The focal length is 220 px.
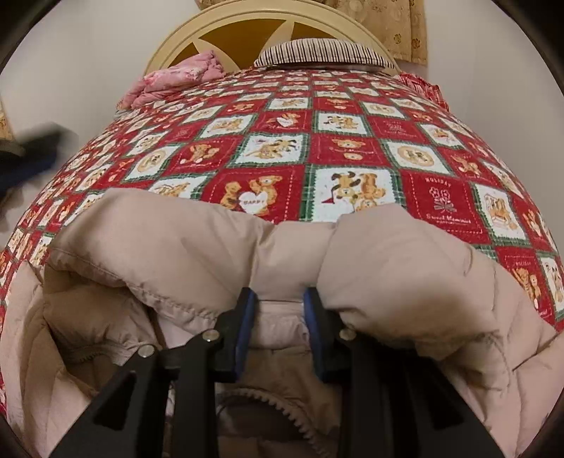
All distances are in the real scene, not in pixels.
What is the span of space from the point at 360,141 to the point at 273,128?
136 mm

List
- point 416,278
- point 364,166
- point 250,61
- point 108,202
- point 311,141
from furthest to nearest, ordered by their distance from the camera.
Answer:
point 250,61 → point 311,141 → point 364,166 → point 108,202 → point 416,278

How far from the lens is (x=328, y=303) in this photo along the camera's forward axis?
0.094 m

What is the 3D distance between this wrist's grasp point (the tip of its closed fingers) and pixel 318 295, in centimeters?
3.3

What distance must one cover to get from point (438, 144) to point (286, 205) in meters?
0.296

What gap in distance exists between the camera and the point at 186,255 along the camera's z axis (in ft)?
0.392

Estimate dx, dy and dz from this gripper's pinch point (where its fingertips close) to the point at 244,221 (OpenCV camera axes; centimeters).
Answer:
(-2.2, -4.9, 1.2)

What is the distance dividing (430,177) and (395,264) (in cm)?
20.8

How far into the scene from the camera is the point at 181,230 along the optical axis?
0.413ft

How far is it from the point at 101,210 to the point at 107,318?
3.16 inches

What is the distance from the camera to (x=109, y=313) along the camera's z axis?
11.3 cm

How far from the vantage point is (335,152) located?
246 millimetres

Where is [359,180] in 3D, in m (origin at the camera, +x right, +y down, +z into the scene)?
(0.087, -0.063, 0.209)

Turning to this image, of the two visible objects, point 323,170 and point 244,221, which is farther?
point 323,170

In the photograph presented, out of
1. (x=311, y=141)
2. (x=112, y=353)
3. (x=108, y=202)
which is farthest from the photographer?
(x=311, y=141)

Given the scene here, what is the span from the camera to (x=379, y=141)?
0.857ft

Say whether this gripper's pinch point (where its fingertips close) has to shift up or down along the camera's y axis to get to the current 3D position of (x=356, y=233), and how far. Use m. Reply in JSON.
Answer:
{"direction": "up", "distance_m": 0.040}

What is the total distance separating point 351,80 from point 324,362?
2.730ft

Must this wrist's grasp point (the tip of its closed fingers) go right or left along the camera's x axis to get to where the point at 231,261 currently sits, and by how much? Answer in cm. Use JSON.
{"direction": "left", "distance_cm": 2.8}

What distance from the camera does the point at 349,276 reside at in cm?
9.1

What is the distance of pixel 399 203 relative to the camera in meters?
0.182

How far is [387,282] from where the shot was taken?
0.073 metres

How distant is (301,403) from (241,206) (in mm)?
167

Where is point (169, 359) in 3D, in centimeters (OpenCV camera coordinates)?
(-4.0, 4.5, 6.5)

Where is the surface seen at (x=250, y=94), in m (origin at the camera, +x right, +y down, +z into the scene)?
(-0.071, -0.397, 0.491)

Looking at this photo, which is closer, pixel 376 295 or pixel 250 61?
pixel 376 295

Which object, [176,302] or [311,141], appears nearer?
[176,302]
